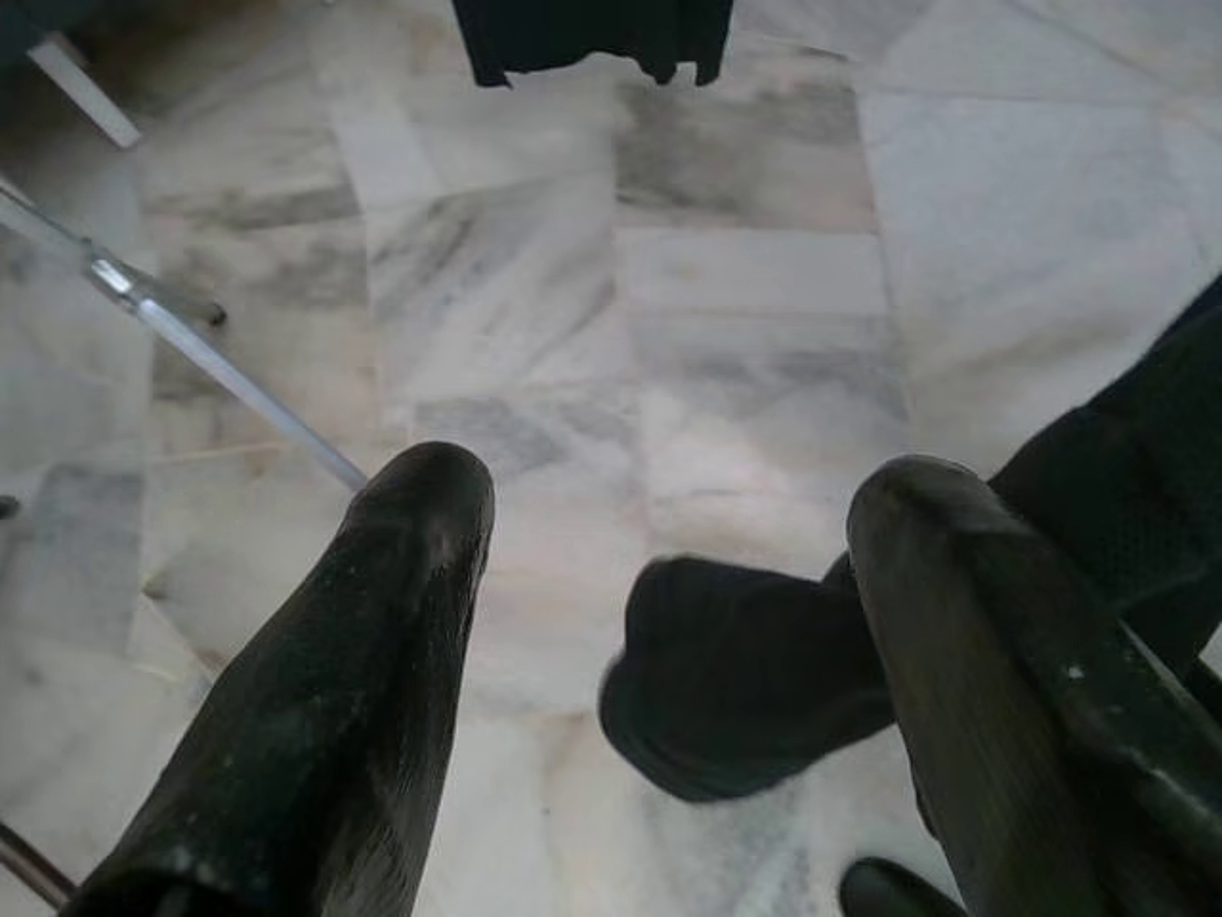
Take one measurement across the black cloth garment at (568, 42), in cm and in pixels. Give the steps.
Actual span ≈ 30.4 cm
Edges: (464, 42), (724, 42)
Span in the image = 724 - 464 = 260 px
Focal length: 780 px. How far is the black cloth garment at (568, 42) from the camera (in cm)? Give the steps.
Depth = focal length · actual span / span in the image = 780 · 30.4 / 260 = 91.2 cm
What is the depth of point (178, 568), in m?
0.88
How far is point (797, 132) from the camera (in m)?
0.97
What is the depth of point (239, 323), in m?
1.01
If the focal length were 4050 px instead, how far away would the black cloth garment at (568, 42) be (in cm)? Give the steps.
Depth = focal length · actual span / span in the image = 4050 · 30.4 / 260 = 473.5 cm
